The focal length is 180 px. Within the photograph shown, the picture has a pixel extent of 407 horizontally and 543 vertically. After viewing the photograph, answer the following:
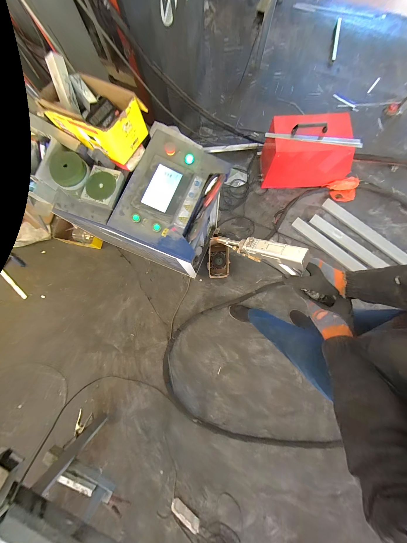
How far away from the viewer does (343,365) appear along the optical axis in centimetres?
35.9

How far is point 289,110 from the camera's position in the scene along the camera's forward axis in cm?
140.7

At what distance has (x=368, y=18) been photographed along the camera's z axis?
1.479 metres

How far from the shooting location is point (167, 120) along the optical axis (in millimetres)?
1395

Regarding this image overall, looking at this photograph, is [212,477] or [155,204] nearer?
[155,204]

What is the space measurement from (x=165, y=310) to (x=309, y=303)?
3.180 ft

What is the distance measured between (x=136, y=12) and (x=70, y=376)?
201.8 centimetres

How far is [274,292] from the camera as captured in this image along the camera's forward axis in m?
1.219

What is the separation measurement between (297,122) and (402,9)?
0.784 m

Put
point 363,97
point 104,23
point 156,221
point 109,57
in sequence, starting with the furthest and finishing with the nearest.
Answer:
1. point 363,97
2. point 109,57
3. point 104,23
4. point 156,221

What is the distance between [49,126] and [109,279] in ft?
2.883

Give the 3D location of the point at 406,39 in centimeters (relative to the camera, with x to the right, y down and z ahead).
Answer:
(162.7, -185.6, 146.2)

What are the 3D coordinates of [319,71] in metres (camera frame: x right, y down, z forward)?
(0.928, -1.593, 1.457)

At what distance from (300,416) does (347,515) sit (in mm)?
549

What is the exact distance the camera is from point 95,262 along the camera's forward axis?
1.303 m

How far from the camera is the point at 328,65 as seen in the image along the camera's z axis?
147.8 centimetres

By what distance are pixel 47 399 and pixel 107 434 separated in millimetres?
441

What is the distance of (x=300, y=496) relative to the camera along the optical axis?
1.034 meters

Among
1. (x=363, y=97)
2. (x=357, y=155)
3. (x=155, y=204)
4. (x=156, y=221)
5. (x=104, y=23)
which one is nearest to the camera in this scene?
(x=156, y=221)

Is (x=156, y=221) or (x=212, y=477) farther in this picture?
(x=212, y=477)

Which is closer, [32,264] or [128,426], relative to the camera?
[128,426]

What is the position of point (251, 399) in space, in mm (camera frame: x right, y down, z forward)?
(296, 786, 1122)

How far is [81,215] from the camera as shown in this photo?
638mm
